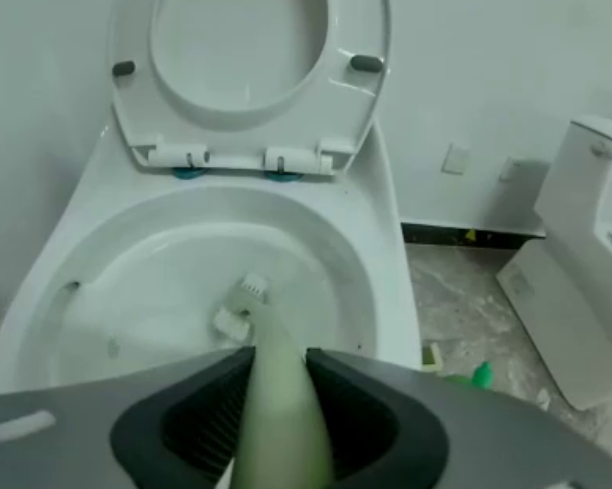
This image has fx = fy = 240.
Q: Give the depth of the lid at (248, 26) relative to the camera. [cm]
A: 22.3
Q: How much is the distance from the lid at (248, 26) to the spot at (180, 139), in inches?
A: 6.8
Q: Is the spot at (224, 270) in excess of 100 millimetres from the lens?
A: yes
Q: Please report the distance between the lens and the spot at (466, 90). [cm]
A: 52.4
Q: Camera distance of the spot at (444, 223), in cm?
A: 82.9
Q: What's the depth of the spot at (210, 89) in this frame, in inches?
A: 9.8
